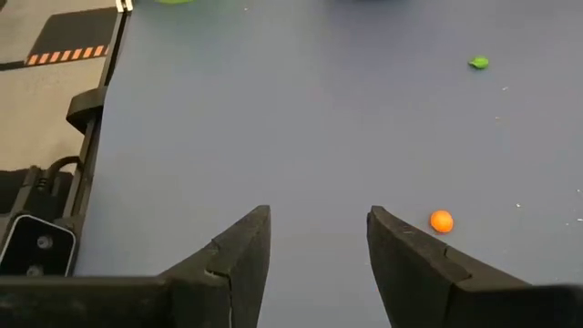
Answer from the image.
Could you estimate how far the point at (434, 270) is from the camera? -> 6.4 cm.
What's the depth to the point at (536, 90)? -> 25.2 cm.
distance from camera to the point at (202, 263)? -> 6.2 cm.
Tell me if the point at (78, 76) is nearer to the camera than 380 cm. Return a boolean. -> True
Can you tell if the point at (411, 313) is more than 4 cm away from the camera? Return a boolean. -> True
